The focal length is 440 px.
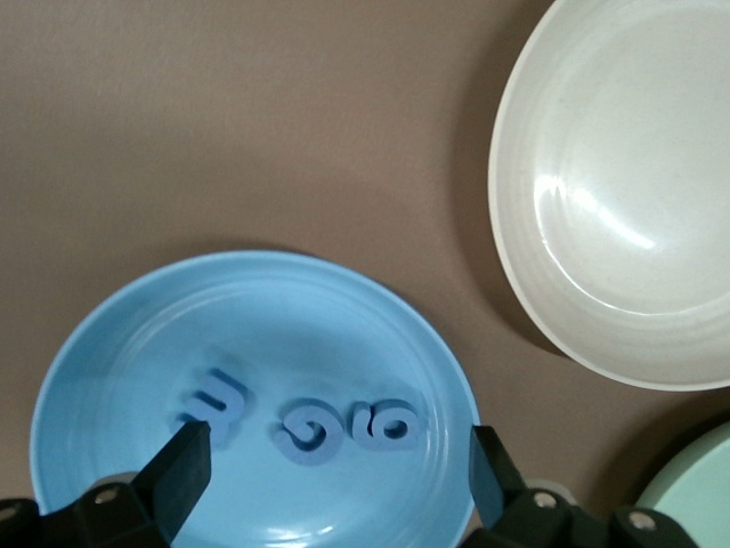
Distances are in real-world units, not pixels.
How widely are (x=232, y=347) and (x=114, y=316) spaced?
0.051m

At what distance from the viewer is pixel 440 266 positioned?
0.209 meters

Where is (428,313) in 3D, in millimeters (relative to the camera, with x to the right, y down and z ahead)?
(29, 17, 214)

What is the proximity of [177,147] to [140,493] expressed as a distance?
0.139 metres

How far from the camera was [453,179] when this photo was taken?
0.202 m

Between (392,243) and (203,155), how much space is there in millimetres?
93

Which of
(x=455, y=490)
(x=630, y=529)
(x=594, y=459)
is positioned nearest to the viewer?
(x=630, y=529)

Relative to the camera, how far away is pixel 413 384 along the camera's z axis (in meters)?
0.215

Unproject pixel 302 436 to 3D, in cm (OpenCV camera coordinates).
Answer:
(-3.2, 7.6, 21.2)

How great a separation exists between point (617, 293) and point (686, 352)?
4.3 centimetres

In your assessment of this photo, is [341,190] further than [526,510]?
Yes

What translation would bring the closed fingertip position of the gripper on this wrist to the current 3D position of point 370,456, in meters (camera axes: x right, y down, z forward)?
(0.011, 0.026, 0.056)

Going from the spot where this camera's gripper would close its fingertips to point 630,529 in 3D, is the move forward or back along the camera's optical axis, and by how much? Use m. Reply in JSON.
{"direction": "back", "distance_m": 0.071}

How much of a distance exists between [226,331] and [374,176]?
0.098 metres

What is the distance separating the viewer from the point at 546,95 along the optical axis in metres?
0.185

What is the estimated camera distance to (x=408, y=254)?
207 millimetres

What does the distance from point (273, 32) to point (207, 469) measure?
17.3 cm

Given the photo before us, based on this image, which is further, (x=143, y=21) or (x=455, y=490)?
(x=455, y=490)

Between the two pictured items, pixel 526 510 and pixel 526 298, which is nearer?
pixel 526 510

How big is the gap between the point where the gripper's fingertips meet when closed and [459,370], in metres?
0.060

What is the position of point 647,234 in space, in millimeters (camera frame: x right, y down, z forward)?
(132, -21, 207)

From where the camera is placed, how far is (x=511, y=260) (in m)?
0.185

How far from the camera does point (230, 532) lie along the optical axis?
22.5 cm

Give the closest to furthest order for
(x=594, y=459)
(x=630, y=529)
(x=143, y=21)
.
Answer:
(x=630, y=529)
(x=143, y=21)
(x=594, y=459)

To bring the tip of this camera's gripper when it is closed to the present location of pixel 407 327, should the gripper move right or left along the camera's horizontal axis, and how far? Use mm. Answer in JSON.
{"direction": "right", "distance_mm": 28}

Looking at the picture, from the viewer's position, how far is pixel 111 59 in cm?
18.3

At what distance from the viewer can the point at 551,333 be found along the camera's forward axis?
191mm
